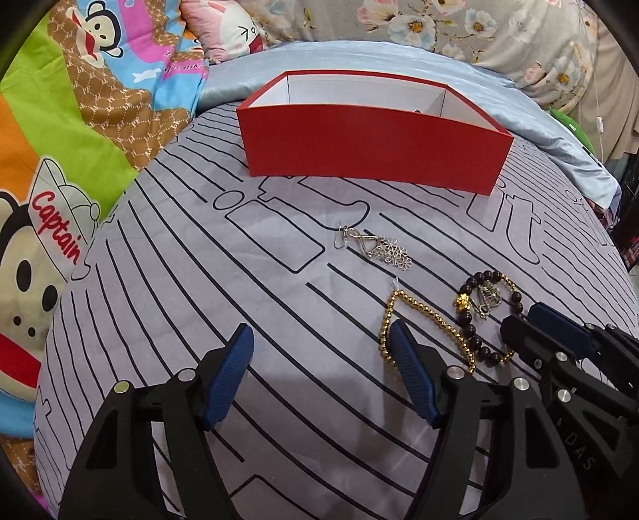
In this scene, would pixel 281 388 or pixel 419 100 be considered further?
pixel 419 100

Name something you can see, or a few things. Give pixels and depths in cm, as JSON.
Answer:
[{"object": "red box", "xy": [372, 140], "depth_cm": 16.6}, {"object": "silver earring", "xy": [380, 248], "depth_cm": 15.3}]

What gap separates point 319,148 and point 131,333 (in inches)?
7.39

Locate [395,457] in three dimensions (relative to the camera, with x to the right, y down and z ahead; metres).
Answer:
(0.035, 0.091, 0.081)

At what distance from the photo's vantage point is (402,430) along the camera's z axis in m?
0.09

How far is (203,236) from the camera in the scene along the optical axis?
161 millimetres

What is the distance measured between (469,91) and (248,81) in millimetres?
471

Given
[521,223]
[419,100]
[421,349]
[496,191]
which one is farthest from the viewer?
[419,100]

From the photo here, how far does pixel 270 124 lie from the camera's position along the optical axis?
0.532 ft

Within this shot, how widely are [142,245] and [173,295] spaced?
63 millimetres

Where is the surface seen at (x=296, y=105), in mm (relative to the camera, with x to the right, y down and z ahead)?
(-17, -108, 149)

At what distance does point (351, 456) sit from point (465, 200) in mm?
203

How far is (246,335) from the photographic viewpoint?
0.11m

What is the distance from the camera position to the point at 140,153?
295 millimetres

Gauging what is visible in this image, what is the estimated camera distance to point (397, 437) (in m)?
0.09

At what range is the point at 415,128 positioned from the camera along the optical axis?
15.2cm

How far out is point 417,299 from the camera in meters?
0.13

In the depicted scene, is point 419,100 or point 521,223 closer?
point 521,223
